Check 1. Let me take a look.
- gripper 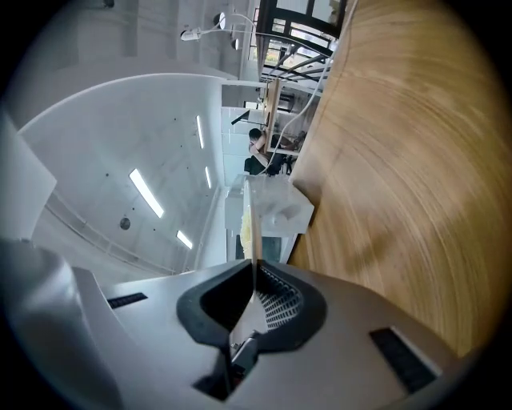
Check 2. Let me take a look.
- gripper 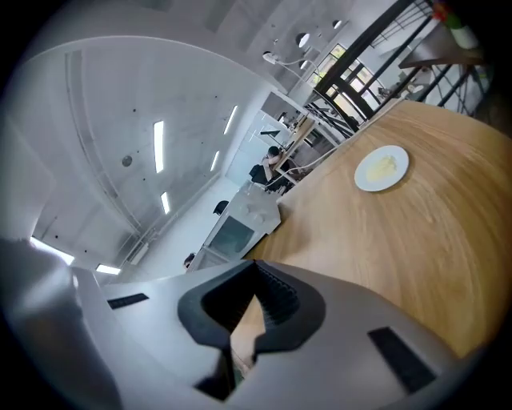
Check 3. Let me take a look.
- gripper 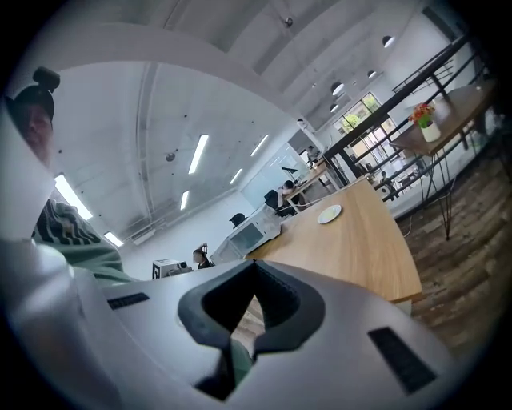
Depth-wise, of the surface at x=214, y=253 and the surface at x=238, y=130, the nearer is the surface at x=214, y=253.
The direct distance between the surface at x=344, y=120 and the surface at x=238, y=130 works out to 579 cm.
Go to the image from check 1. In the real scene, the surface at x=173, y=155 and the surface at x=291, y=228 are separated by 475 cm, point to point.
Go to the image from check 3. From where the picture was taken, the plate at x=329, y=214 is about 63 cm away.
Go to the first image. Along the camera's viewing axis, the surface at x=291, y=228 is 33 cm out.
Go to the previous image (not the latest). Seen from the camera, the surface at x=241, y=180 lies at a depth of 642 cm.
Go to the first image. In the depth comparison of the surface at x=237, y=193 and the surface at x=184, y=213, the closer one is the surface at x=237, y=193.
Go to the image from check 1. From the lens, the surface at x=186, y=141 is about 418 cm away.
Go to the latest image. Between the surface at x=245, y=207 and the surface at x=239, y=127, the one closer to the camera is the surface at x=239, y=127.
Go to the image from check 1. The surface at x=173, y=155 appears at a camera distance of 358 cm.
